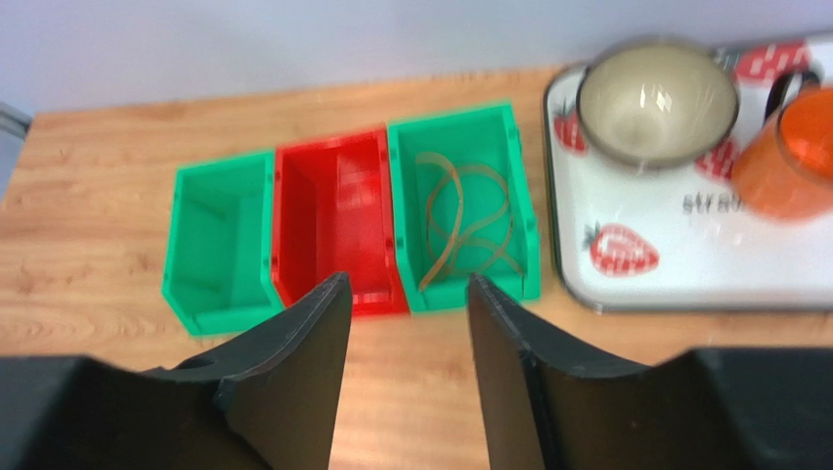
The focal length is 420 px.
Query: To approach the black handle from its side facing toward the gripper, should you come in from the left or right, in the camera's view?
Result: left
Query: On which side of the black handle, left or right as the camera sees it, should a brace go so it doesn't tip when the gripper pulls it sideways?
Result: left
